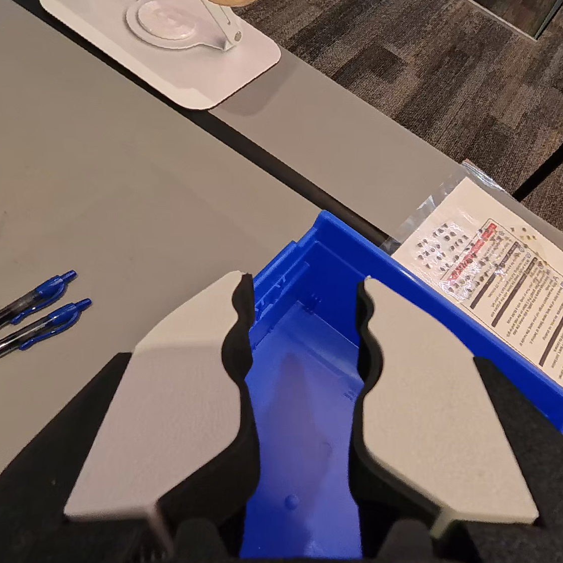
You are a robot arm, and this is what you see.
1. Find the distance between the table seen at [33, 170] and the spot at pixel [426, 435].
~39.9 centimeters
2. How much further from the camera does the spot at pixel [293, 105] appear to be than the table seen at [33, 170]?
~10.6 centimeters
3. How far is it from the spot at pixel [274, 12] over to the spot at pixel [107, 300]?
~190.8 centimeters
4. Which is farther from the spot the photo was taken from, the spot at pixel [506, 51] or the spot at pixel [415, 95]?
the spot at pixel [506, 51]
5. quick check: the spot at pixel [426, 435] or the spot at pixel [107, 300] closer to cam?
the spot at pixel [426, 435]
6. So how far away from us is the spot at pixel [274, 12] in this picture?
~183.9 centimeters
